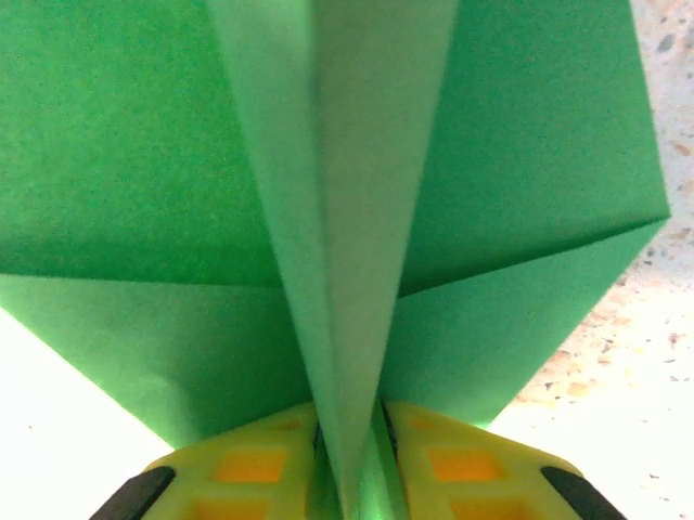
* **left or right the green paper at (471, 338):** Right.
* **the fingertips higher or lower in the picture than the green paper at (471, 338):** Lower.
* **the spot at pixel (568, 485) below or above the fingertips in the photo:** Below.
